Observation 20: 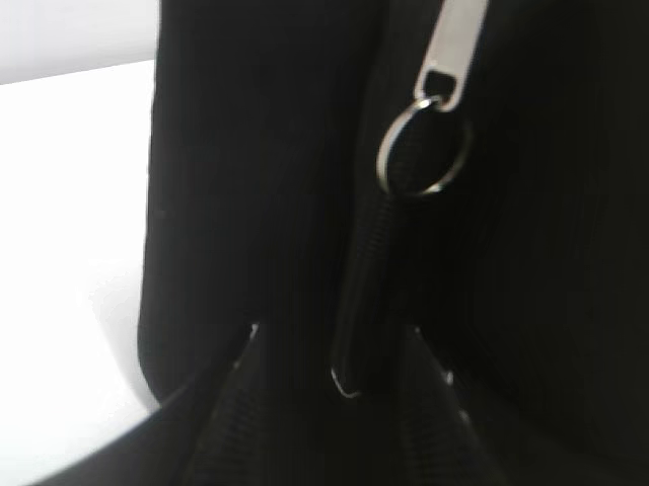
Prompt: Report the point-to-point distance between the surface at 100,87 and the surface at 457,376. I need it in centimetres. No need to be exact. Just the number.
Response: 31

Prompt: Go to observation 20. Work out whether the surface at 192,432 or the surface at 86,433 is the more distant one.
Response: surface at 86,433

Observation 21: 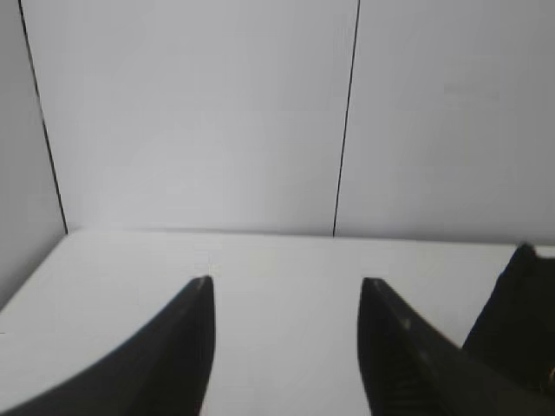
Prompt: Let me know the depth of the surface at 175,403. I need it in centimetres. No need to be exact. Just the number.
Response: 8

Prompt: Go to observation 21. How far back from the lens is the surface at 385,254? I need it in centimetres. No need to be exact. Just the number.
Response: 53

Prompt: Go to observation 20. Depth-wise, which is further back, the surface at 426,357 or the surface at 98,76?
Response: surface at 98,76

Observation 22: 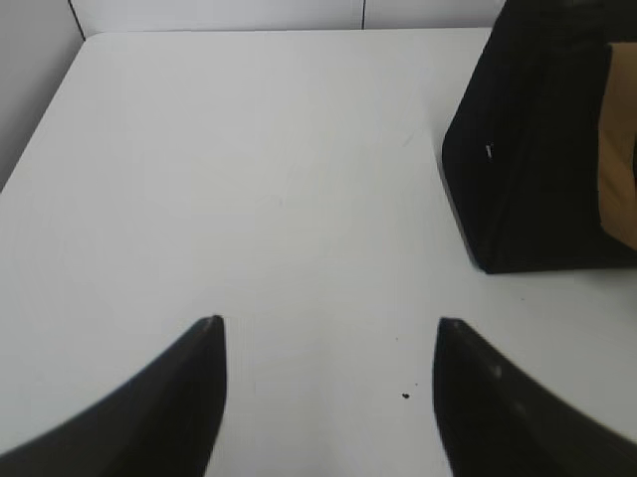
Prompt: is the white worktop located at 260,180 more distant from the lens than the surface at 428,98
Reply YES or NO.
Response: NO.

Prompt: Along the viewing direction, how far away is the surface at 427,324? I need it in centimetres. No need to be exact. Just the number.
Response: 36

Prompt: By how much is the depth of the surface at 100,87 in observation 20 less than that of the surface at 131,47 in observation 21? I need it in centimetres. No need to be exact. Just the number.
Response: 18

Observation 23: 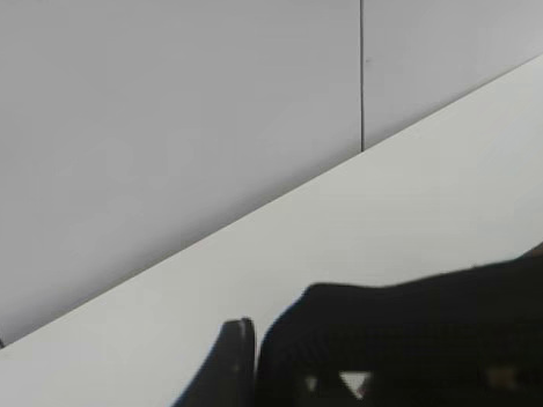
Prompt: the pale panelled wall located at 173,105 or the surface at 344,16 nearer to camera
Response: pale panelled wall located at 173,105

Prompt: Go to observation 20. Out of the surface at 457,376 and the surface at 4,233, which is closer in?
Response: surface at 457,376

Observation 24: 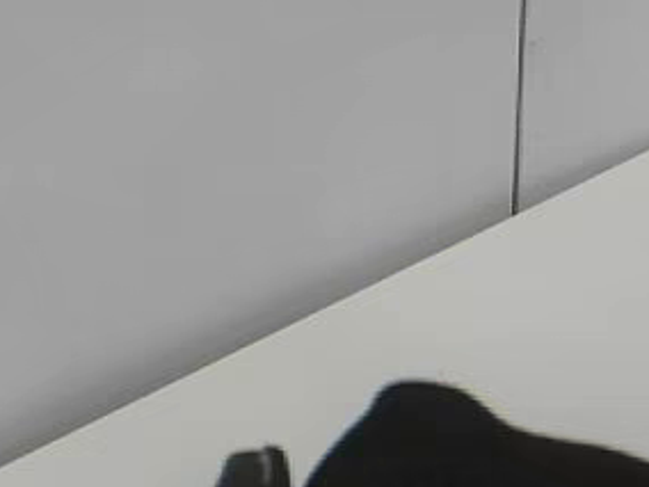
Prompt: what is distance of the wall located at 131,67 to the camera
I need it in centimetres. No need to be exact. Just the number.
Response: 41

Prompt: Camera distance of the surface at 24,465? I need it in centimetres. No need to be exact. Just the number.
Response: 43

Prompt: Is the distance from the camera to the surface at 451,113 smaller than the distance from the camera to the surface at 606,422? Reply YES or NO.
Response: NO.

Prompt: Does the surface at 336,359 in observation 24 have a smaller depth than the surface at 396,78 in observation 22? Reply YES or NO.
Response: YES.

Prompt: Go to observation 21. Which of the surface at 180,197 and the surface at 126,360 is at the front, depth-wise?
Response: surface at 126,360

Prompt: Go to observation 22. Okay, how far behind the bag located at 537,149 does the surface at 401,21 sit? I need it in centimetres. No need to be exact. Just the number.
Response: 35

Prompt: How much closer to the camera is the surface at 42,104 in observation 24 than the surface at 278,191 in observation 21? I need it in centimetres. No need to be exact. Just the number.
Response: 19

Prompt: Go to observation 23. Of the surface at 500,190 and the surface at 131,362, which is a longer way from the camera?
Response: surface at 500,190

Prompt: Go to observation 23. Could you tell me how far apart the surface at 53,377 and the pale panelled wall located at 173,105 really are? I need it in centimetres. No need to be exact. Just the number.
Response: 20

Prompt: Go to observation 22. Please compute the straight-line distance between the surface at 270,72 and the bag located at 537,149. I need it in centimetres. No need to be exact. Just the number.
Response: 36

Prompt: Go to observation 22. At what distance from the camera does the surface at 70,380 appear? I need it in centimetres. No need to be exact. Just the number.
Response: 33

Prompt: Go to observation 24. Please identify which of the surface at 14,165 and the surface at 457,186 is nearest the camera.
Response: surface at 14,165

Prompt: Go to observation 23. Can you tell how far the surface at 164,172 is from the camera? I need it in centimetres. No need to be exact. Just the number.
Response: 44

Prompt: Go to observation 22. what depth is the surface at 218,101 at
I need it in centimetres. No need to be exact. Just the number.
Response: 55

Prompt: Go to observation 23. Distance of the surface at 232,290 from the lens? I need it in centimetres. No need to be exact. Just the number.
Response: 42

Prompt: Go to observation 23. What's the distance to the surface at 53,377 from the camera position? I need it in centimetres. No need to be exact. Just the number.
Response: 37

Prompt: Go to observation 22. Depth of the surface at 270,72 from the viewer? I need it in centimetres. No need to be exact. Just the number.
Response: 59

